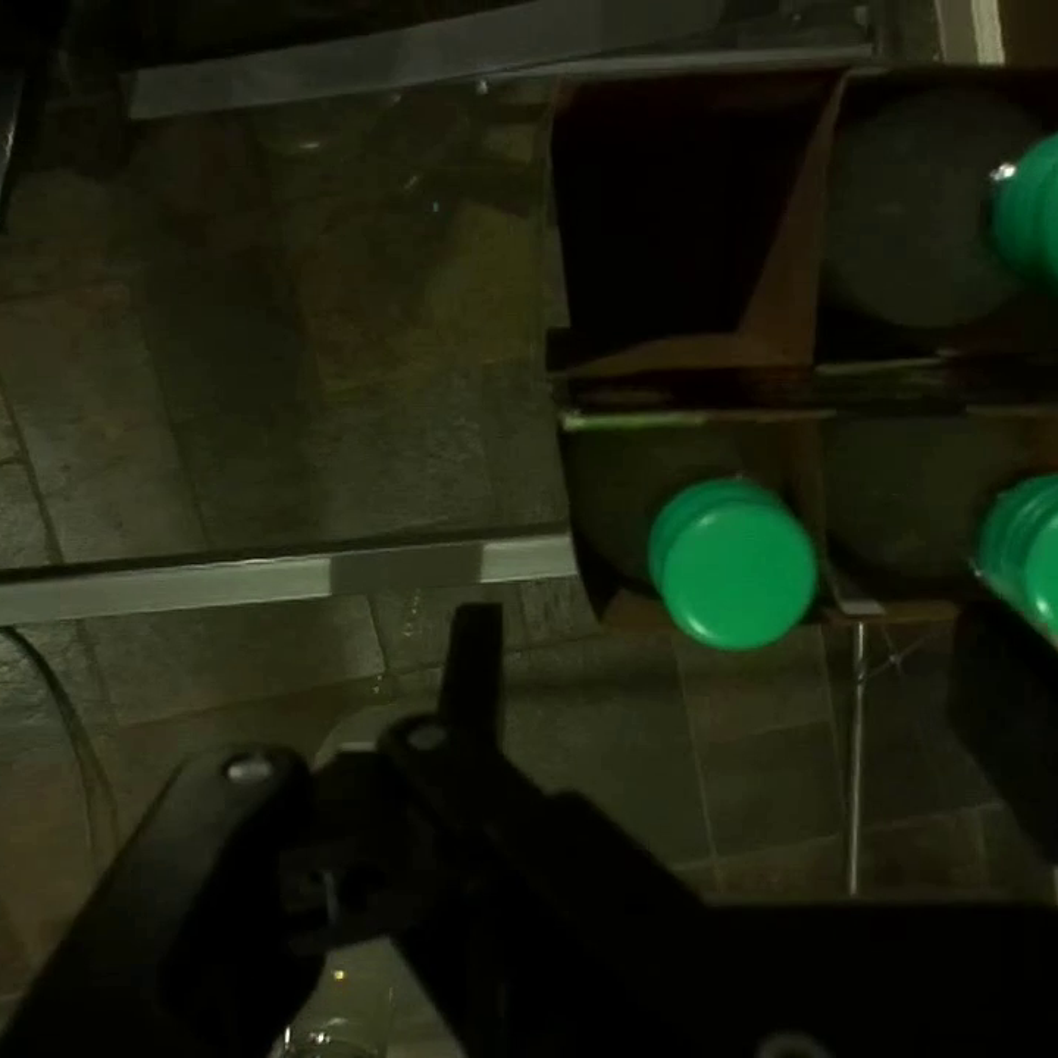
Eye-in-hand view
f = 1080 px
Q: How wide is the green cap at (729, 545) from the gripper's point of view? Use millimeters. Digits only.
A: 24
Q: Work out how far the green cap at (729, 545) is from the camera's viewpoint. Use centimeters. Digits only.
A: 17.0
